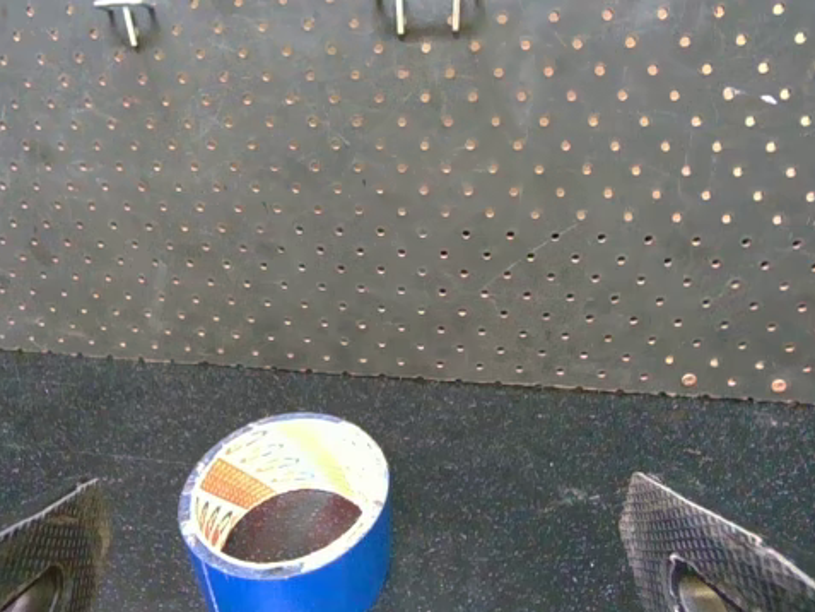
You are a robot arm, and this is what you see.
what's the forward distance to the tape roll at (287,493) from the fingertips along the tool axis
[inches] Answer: 5.6 inches
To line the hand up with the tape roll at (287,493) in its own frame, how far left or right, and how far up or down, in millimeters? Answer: 44 millimeters left / 150 millimeters down
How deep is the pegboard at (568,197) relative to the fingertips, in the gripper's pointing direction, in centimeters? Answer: 23.8 centimeters
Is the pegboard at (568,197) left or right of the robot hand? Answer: Right
